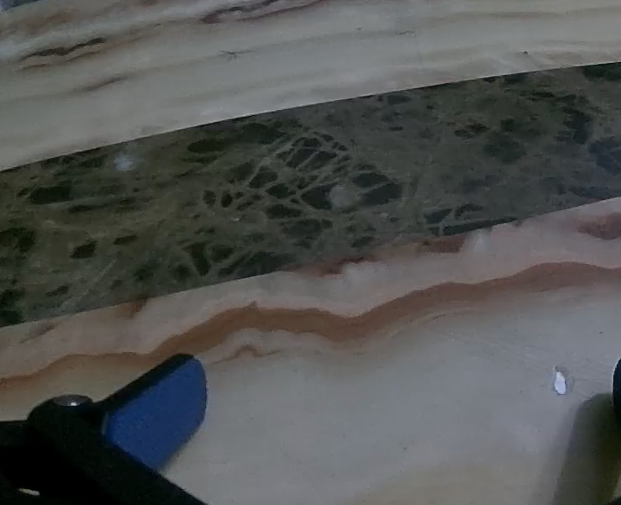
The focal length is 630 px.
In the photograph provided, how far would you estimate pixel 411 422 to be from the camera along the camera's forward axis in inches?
5.91

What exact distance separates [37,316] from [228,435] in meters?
0.08

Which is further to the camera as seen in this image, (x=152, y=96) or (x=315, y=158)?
(x=152, y=96)

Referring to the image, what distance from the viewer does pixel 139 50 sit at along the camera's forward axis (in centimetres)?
34.8

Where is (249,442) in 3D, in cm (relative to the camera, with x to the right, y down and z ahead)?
(-1.6, 4.7, 15.1)

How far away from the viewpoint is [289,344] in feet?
0.57

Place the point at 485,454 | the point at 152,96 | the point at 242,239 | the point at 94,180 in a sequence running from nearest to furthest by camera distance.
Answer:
1. the point at 485,454
2. the point at 242,239
3. the point at 94,180
4. the point at 152,96

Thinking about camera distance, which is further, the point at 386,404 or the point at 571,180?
the point at 571,180

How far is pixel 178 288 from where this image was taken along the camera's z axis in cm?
19.6

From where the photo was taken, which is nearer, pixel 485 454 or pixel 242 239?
pixel 485 454

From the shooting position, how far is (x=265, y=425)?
6.09 inches

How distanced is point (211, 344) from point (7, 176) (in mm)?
152

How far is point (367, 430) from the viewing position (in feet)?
0.49

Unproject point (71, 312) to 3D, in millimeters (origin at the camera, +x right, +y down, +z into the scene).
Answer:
(-78, 20, 192)

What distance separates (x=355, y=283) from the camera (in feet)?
0.62

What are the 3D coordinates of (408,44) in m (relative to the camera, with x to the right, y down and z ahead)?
(0.050, -0.110, 0.316)

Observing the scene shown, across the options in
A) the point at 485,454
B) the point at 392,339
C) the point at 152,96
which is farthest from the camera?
the point at 152,96

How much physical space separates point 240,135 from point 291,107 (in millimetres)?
30

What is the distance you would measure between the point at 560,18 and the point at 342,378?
283 mm

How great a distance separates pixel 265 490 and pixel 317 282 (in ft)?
0.23

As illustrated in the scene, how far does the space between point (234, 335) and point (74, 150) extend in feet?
0.47

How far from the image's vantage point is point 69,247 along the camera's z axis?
21.8 cm

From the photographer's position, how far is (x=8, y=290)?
0.20 metres
